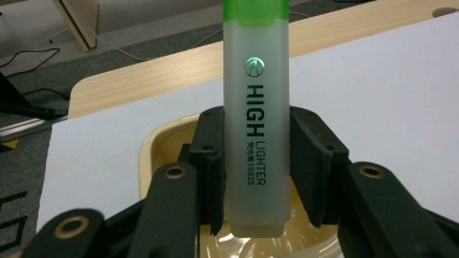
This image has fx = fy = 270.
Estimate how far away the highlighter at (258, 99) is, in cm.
9.4
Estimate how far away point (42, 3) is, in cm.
196.2
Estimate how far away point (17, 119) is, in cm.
121.5
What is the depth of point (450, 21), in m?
0.350
